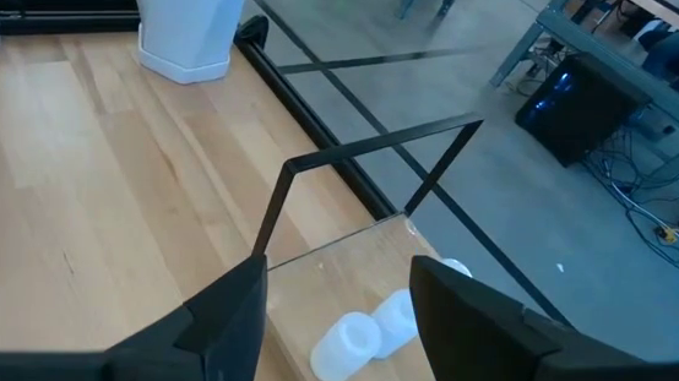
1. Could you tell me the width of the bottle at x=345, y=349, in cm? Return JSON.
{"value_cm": 3.2}
